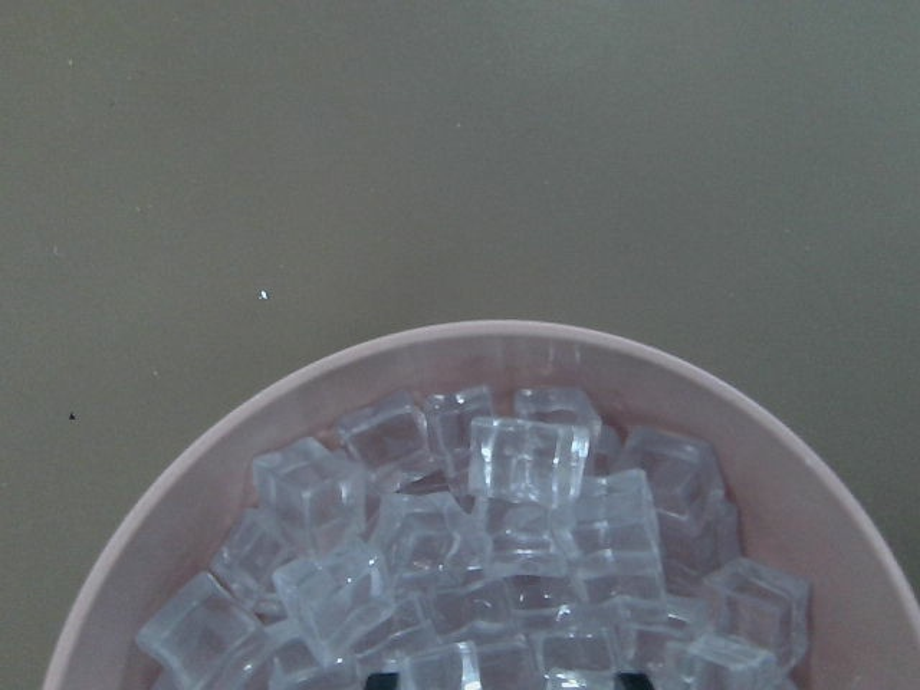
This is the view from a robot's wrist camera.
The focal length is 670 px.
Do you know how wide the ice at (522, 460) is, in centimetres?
2.9
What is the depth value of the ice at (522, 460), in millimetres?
176
